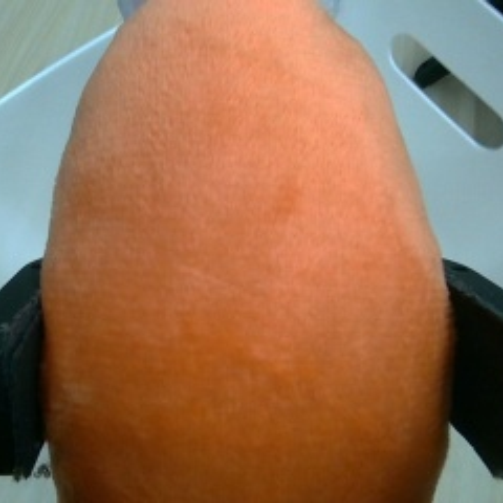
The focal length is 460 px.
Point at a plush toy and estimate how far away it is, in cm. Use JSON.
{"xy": [248, 317], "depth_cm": 6.2}
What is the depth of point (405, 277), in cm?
6.8
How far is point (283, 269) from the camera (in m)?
0.06
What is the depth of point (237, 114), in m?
0.07
